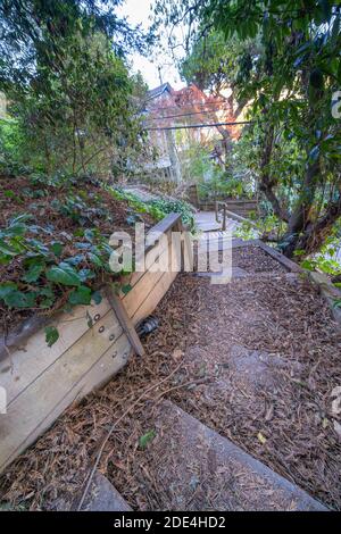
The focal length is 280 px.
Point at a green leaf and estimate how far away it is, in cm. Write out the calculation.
Position in the image: (64, 275)
Edge pixels: (47, 272), (80, 278)
Size in the image = √((80 − 47)² + (278 − 272)²) = 34 px
Real size ≈ 13.2 cm
Depth = focal length × real size / size in the image = 280 × 13.2 / 34 = 108.7 cm
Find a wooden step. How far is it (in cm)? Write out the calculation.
Position in the image: (214, 469)
Edge pixels: (155, 440), (325, 508)
Size in the image = √((325 − 155)² + (508 − 440)²) = 183 px
Real size ≈ 71.9 cm
Depth = focal length × real size / size in the image = 280 × 71.9 / 183 = 110.0 cm
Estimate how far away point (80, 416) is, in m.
1.23
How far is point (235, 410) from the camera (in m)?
1.29
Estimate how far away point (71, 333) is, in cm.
121.8
